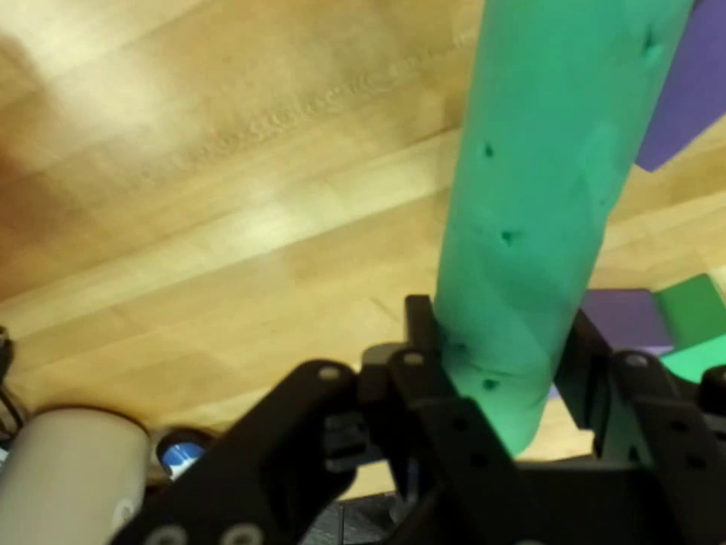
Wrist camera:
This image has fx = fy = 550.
- camera-to-point column 452, row 137 distance: 209 millimetres.
- deeper of point column 228, row 369 and point column 497, row 54: Point column 228, row 369.
- point column 500, row 123 depth estimate: 105 millimetres.
- point column 581, row 157 range from camera: 102 millimetres.
- point column 494, row 476 depth from viewpoint: 81 millimetres.
- estimated depth of point column 175, row 49: 185 millimetres.
